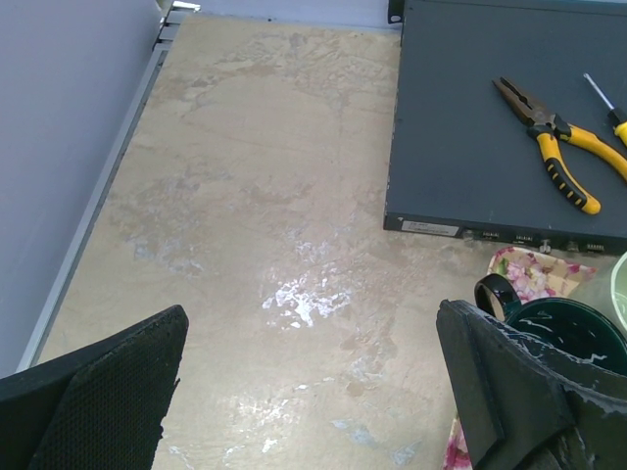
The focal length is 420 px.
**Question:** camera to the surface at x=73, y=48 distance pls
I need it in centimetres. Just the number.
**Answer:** 43.1

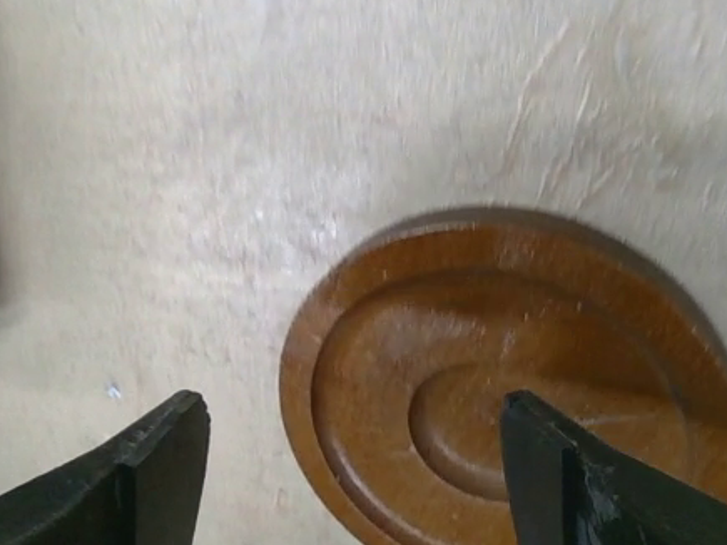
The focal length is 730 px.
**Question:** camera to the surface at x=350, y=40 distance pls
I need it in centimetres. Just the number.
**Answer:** 15.4

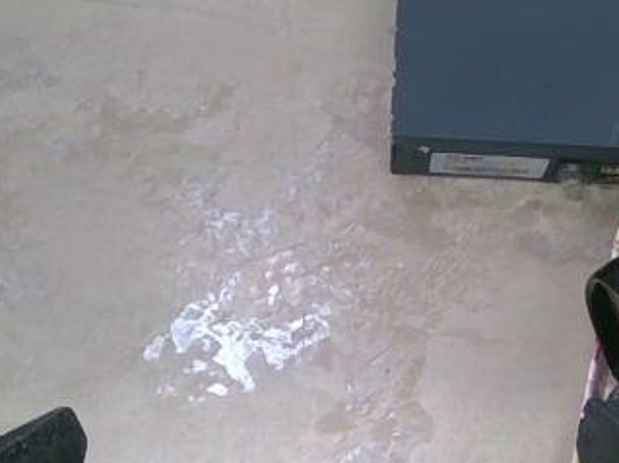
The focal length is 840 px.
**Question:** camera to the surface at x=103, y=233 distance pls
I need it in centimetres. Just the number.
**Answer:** 38.1

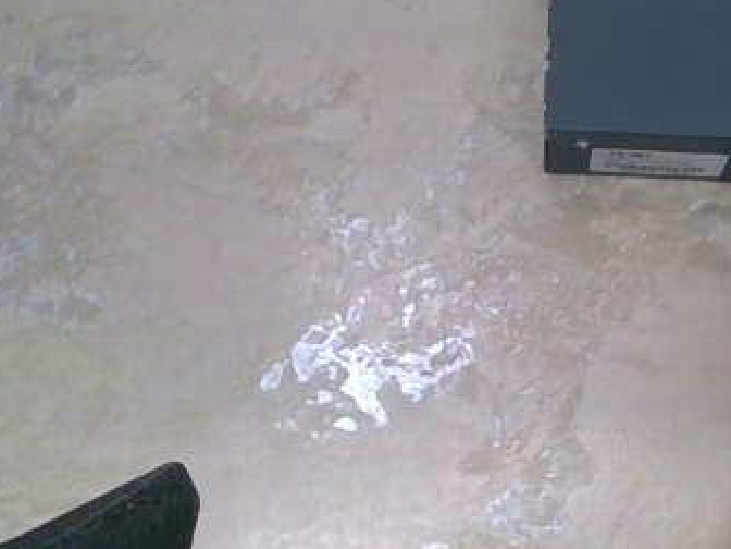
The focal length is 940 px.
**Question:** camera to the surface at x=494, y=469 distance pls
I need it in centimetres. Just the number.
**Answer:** 33.1

